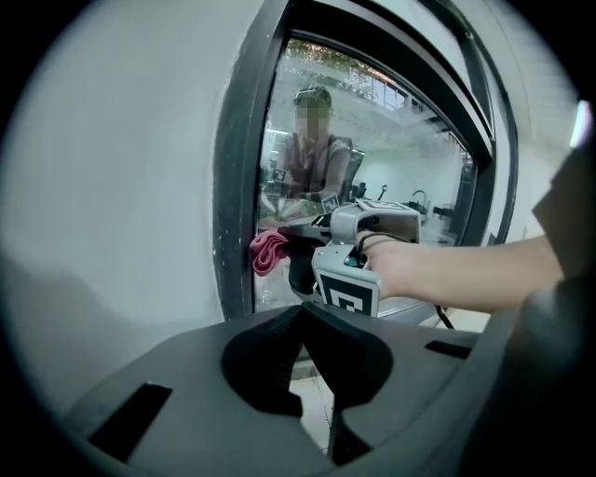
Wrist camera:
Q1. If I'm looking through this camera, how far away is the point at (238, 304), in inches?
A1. About 7 inches.

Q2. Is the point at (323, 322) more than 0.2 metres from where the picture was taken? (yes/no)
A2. No.

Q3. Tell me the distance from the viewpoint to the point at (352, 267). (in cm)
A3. About 9 centimetres.

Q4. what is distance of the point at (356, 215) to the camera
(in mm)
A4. About 124 millimetres.

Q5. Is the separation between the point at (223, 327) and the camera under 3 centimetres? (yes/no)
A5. No.

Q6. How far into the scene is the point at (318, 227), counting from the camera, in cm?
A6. About 18 centimetres.

